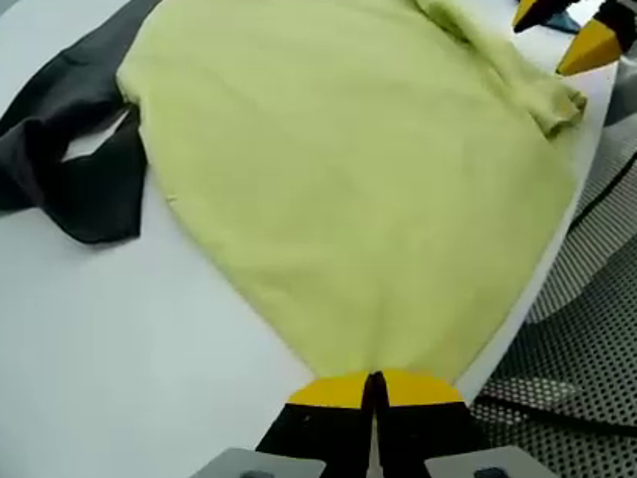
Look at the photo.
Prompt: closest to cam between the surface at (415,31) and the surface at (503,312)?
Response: The surface at (503,312)

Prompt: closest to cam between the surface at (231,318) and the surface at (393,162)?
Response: The surface at (231,318)

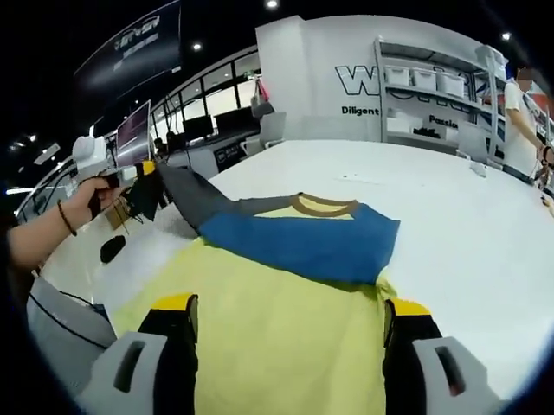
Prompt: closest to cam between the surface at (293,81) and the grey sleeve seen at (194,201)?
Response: The grey sleeve seen at (194,201)

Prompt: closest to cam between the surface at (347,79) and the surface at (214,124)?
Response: The surface at (347,79)

